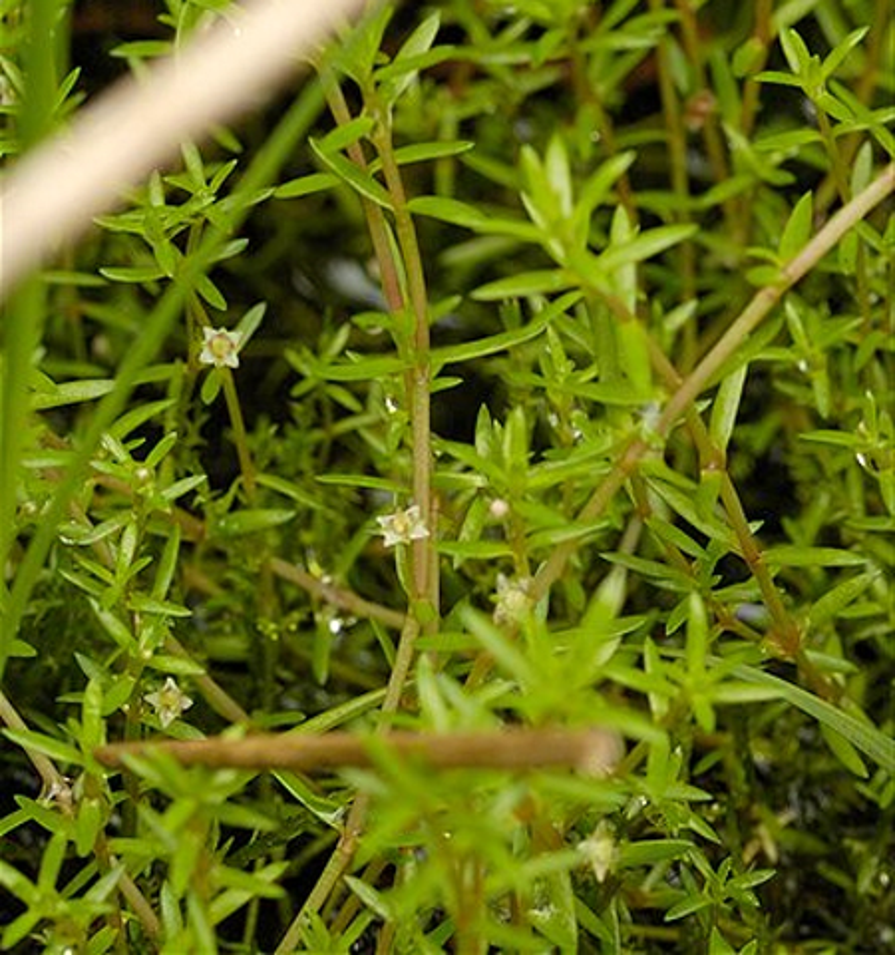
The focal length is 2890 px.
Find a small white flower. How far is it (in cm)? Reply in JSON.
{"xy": [601, 850], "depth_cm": 21.3}
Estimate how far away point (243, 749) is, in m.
0.191
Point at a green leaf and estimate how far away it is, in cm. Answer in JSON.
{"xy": [645, 245], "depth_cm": 20.2}
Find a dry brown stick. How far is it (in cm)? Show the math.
Pixel: (398, 745)
Opposite edges: (96, 753), (621, 749)
Apparent size = √((621 - 96)² + (753 - 749)²) = 525 px
Actual size ≈ 3.3 cm
Depth = focal length · actual size / apparent size = 2890 · 3.3 / 525 = 18.2 cm
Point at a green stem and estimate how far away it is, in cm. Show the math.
Pixel: (239, 434)
Opposite edges: (225, 369), (253, 502)
Apparent size = √((253 - 225)² + (502 - 369)²) = 136 px
Actual size ≈ 1.2 cm
Depth = focal length · actual size / apparent size = 2890 · 1.2 / 136 = 25.5 cm
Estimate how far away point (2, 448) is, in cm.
20.1
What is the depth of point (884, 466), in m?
0.251
